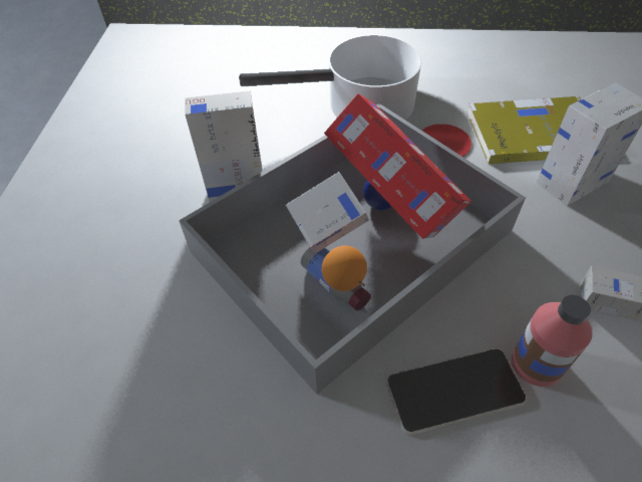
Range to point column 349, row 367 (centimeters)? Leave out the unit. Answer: 66.7
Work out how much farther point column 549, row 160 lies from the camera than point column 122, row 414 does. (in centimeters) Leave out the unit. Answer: 18.7
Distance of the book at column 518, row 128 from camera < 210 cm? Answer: Yep
